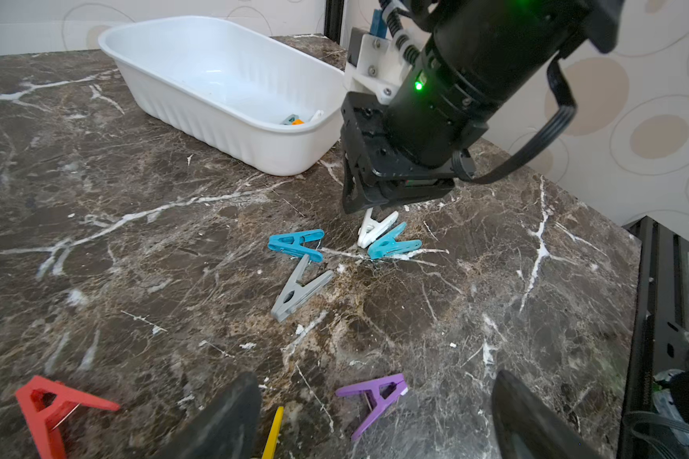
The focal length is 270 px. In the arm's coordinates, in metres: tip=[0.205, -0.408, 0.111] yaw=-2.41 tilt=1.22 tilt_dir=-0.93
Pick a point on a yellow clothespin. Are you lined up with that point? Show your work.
Yellow clothespin: pixel (278, 423)
Going straight down, the gripper lands at: (336, 434)
Gap right in the picture ≈ -0.036 m
Gap up in the picture ≈ 0.002 m
Picture right, in the arm's axes = (cos(yaw), sin(yaw)) = (cos(-2.41), sin(-2.41)) = (-0.744, -0.668)
Picture up, in the arm's axes = (-sin(yaw), cos(yaw)) = (0.668, -0.744)
Move = gap right × picture right + gap up × picture up = -0.036 × (-0.744, -0.668) + 0.002 × (0.668, -0.744) = (0.028, 0.023) m
New position = tip + move = (0.205, -0.408) + (0.028, 0.023) = (0.233, -0.385) m
Distance to move = √(0.028² + 0.023²) = 0.036 m
Lined up (within 0.02 m)? 0.036 ≥ 0.02, so no
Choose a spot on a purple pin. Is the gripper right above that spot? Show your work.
Purple pin: pixel (370, 387)
Going straight down, the gripper lands at: (336, 434)
Gap right in the picture ≈ 0.019 m
Gap up in the picture ≈ 0.023 m
Picture right, in the arm's axes = (cos(yaw), sin(yaw)) = (cos(-2.41), sin(-2.41)) = (-0.744, -0.668)
Picture up, in the arm's axes = (-sin(yaw), cos(yaw)) = (0.668, -0.744)
Move = gap right × picture right + gap up × picture up = 0.019 × (-0.744, -0.668) + 0.023 × (0.668, -0.744) = (0.001, -0.030) m
New position = tip + move = (0.205, -0.408) + (0.001, -0.030) = (0.206, -0.438) m
Distance to move = √(0.001² + (-0.030)²) = 0.030 m
Lined up (within 0.02 m)? 0.030 ≥ 0.02, so no
